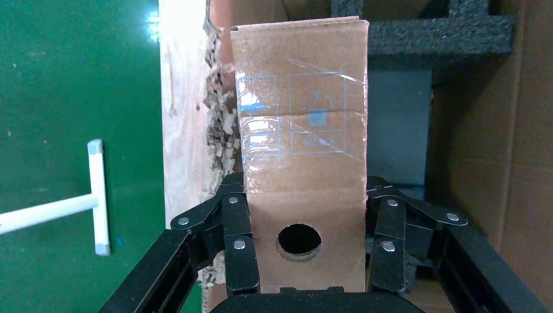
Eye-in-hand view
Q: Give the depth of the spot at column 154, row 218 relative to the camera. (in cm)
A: around 49.9 centimetres
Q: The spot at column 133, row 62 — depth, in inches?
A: around 17.9 inches
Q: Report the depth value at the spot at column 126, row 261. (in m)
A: around 0.525 metres
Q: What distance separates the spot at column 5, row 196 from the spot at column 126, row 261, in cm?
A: around 28.1 centimetres
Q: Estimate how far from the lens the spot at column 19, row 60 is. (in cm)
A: around 49.6 centimetres
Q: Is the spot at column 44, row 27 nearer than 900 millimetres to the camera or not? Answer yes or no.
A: yes
